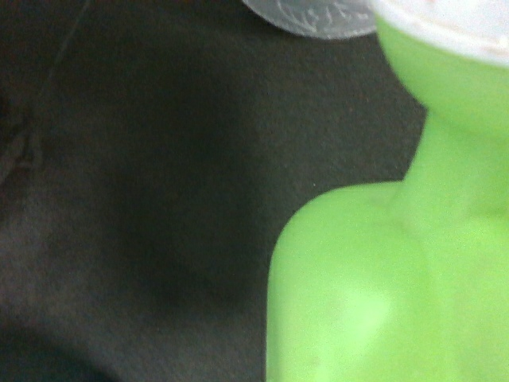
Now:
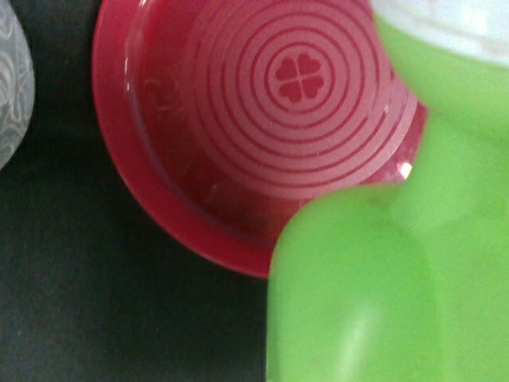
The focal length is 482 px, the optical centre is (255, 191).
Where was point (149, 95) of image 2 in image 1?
out of view
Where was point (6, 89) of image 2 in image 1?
out of view
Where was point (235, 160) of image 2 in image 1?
out of view
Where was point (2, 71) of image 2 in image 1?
out of view
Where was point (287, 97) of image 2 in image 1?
out of view
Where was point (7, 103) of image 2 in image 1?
out of view
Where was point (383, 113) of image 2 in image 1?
out of view
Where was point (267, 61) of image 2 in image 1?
out of view
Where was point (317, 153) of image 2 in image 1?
out of view
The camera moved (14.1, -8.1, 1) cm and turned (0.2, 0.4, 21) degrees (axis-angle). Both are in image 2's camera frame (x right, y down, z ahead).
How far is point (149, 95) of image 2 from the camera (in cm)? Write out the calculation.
In image 1: out of view, so can't triangulate
Estimated depth ≈ 22.8 cm
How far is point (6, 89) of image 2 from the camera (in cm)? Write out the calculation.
In image 1: out of view, so can't triangulate
Estimated depth ≈ 18.0 cm
